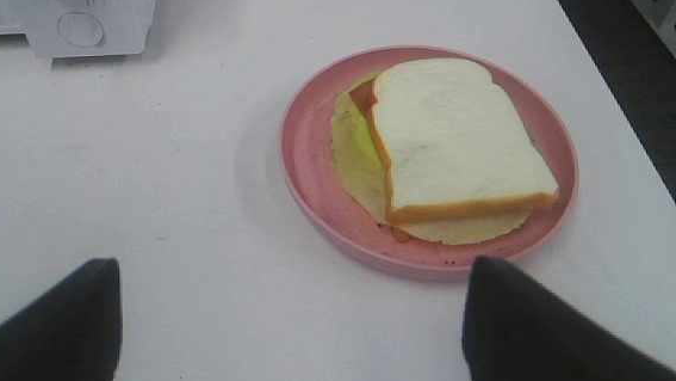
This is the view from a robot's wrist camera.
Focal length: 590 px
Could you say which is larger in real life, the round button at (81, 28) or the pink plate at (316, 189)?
the pink plate
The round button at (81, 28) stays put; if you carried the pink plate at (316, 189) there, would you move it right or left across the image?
left
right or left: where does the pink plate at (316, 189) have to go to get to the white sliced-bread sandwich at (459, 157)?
right
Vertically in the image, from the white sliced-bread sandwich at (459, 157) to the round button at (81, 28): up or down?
up
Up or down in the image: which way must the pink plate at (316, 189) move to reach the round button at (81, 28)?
up
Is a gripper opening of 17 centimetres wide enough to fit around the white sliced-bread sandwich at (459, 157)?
yes
